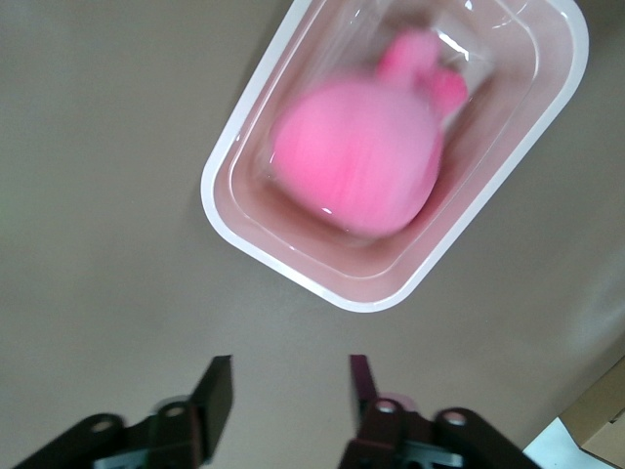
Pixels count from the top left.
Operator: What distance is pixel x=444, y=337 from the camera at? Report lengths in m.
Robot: roughly 0.561 meters
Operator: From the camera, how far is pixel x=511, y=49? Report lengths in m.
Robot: roughly 0.390 meters
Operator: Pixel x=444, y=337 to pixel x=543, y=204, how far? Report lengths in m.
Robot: roughly 0.230 meters
